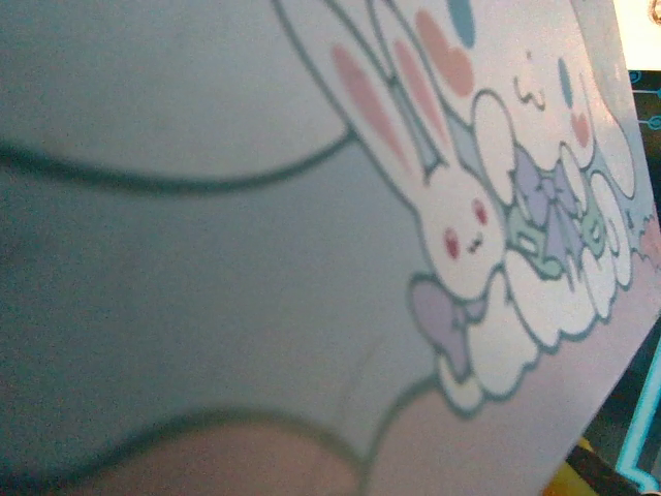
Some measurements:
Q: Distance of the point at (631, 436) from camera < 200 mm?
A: no
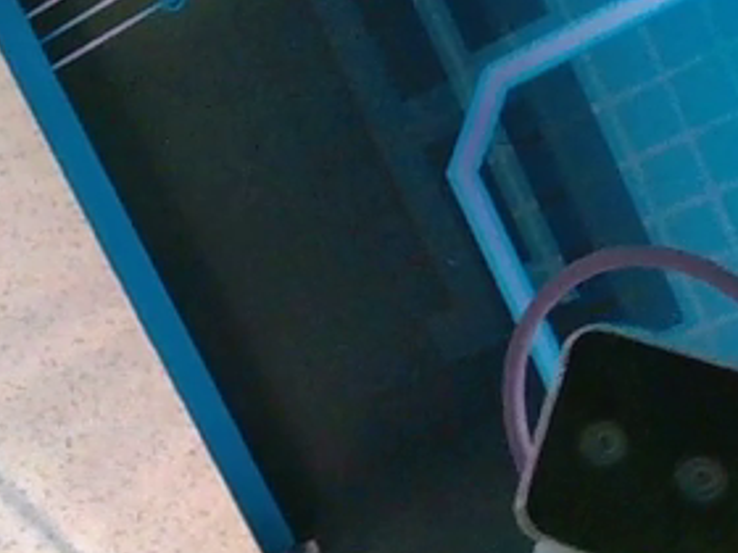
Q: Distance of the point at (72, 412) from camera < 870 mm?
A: yes
